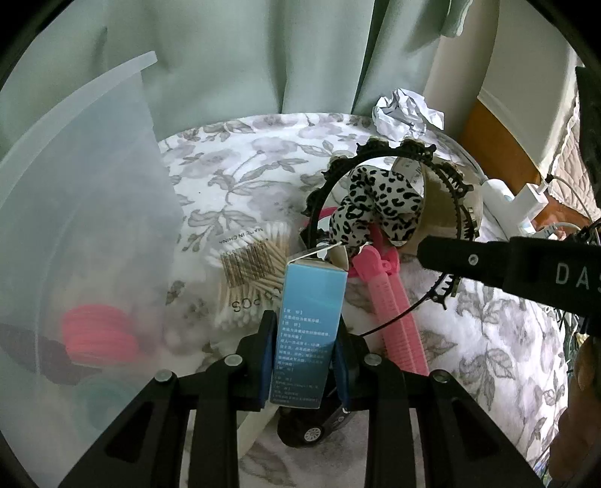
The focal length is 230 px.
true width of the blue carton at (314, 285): 24 mm
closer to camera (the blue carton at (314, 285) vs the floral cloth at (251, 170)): the blue carton
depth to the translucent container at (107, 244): 91 mm
